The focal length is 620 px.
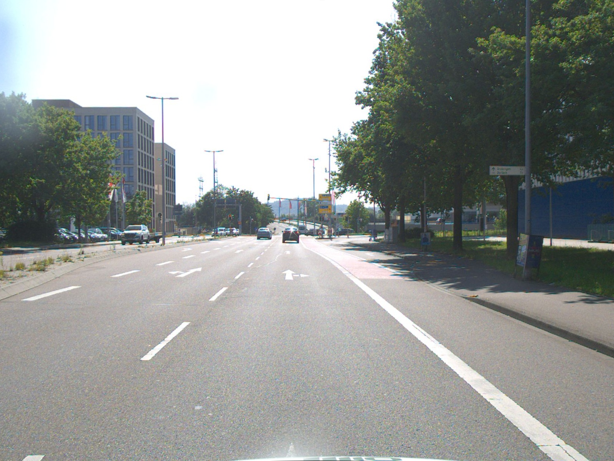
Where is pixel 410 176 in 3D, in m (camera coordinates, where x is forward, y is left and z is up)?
(40.17, -6.77, 3.37)

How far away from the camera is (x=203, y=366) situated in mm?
6933

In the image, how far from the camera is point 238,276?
65.4 ft

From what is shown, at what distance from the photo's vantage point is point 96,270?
21.6m

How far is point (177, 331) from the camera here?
30.3 ft

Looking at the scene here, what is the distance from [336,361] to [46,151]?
4636cm

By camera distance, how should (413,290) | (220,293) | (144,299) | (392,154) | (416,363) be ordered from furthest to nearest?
(392,154)
(413,290)
(220,293)
(144,299)
(416,363)

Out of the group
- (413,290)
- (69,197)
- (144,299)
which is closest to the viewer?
(144,299)

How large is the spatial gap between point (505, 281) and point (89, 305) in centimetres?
1096

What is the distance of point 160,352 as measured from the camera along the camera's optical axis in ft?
25.2

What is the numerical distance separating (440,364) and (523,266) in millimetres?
13189

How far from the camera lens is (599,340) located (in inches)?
321

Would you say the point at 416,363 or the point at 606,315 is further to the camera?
the point at 606,315

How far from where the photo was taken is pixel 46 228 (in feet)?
188

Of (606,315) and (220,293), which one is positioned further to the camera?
(220,293)

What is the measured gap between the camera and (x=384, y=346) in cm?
814

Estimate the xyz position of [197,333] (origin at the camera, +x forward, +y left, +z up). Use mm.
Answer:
(9079, 1603, -1425)

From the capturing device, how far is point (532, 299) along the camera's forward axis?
41.4 ft

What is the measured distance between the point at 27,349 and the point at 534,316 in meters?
7.77

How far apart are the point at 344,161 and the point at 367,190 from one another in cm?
561

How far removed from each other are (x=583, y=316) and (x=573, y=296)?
9.98 feet

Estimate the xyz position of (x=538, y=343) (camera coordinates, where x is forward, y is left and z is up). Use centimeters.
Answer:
(840, -317, -147)

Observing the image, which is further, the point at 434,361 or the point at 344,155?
the point at 344,155
